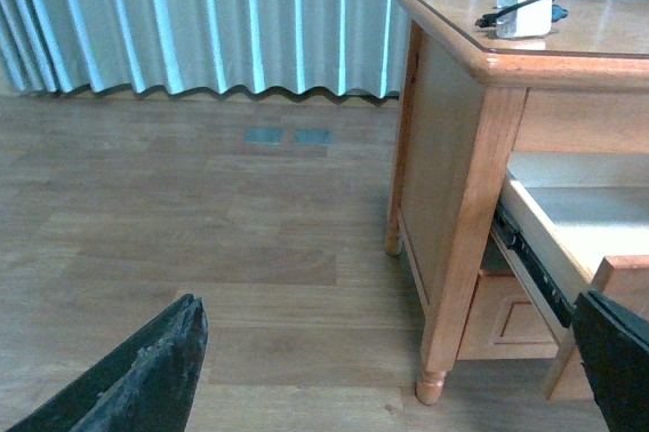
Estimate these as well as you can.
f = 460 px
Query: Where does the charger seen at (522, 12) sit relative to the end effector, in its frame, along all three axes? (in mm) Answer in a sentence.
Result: To land the fingertips on the charger seen at (522, 12), translate the gripper 146 mm right, 29 mm up and 347 mm forward.
